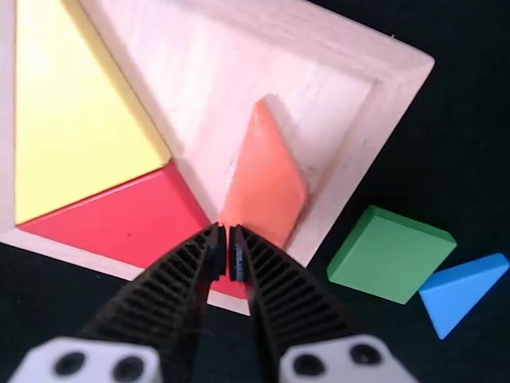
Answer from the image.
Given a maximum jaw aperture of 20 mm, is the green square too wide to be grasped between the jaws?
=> Yep.
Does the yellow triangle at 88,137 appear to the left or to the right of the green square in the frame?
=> left
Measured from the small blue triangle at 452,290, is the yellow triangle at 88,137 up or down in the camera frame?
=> up
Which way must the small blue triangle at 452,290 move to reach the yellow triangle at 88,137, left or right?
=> left
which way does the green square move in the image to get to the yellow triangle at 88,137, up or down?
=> up
